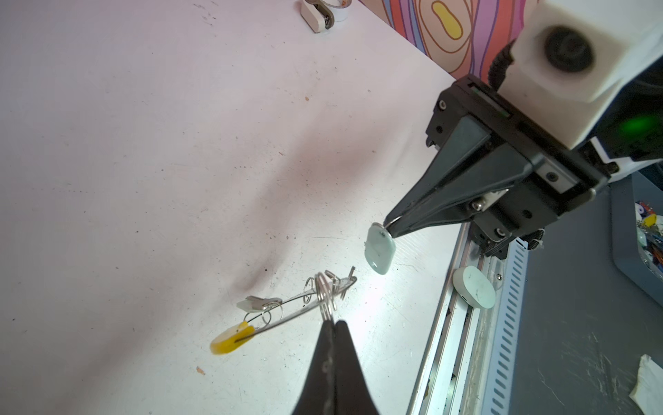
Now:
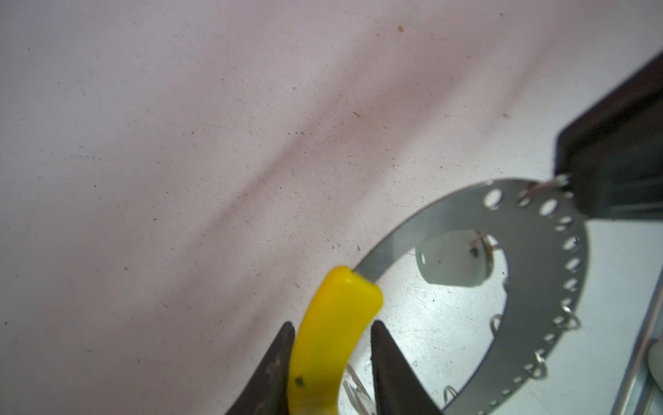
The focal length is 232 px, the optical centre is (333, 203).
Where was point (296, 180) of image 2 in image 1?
[242, 197]
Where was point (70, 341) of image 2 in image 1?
[74, 324]
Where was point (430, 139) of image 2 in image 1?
[329, 167]
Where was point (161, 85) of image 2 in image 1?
[134, 137]
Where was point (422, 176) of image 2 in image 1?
[325, 190]
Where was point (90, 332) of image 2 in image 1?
[90, 316]
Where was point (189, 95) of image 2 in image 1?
[157, 144]
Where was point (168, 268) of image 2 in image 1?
[151, 264]
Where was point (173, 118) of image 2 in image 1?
[145, 160]
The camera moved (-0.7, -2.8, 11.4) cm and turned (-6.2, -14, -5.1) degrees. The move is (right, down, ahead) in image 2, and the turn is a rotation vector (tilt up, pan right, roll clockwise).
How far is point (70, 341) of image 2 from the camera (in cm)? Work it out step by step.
Same point in image 1: (74, 324)
Lens distortion: small, but non-square pixels can throw off triangulation
Estimated depth ≈ 15.2 cm
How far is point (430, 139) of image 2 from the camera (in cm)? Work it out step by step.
Same point in image 1: (329, 167)
Lens distortion: small
Without the rotation = (329, 167) rotated by (6.2, 14, 5.1) degrees = (392, 142)
Disparity in x = 392 − 430 = -38 px
Pixels from centre = 392 − 333 = 59 px
Depth = (focal length × move right − pixels from centre × move ahead) / disparity = (232 × (-0.7) − 59 × 11.4) / (-38) = (-162.4 − 672.6) / (-38) = -835 / (-38) = 22.0 cm
